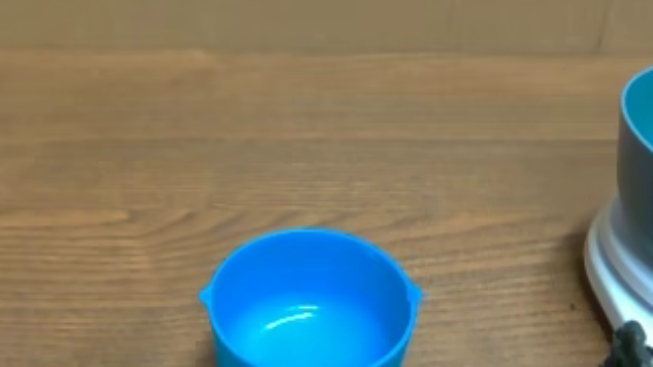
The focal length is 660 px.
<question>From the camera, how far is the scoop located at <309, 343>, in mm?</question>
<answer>313mm</answer>
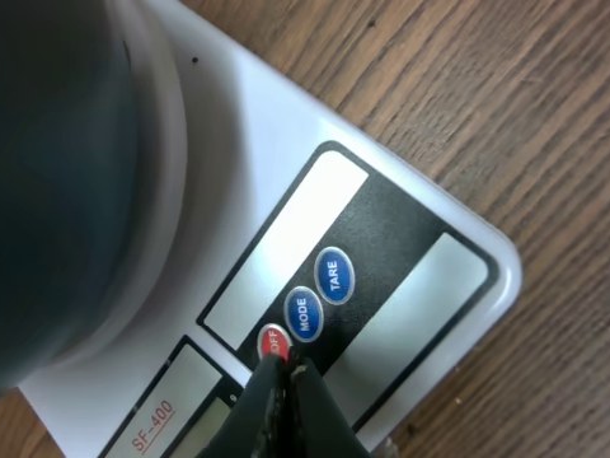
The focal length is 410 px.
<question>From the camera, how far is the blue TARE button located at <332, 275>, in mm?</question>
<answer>113mm</answer>
